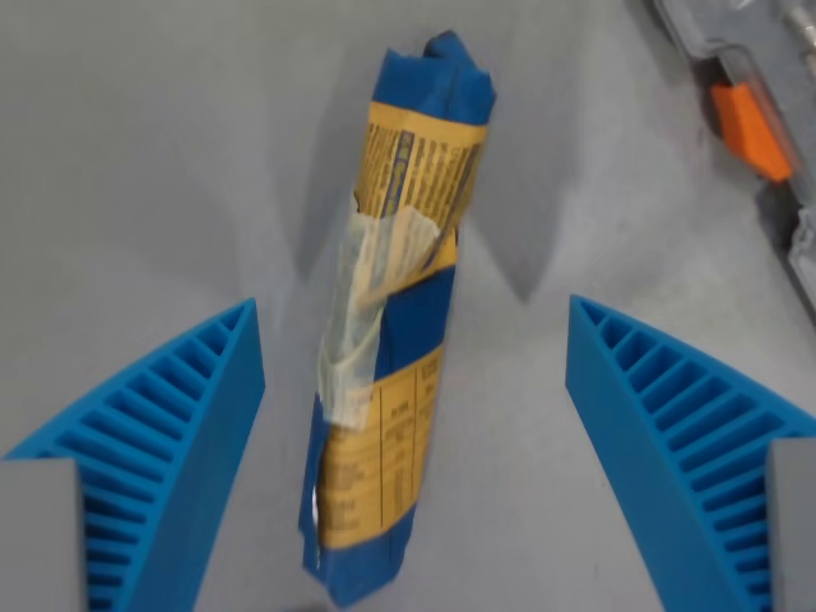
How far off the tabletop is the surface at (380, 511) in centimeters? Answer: around 3.0 centimetres
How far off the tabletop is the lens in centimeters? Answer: around 20.9 centimetres
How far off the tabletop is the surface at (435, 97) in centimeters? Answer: around 3.8 centimetres
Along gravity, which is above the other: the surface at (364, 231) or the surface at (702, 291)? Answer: the surface at (364, 231)
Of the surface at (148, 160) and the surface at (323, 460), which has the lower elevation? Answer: the surface at (148, 160)
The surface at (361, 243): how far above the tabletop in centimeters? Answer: around 3.4 centimetres
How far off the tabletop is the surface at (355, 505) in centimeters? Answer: around 3.5 centimetres
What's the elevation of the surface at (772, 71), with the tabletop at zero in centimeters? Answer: around 1.9 centimetres
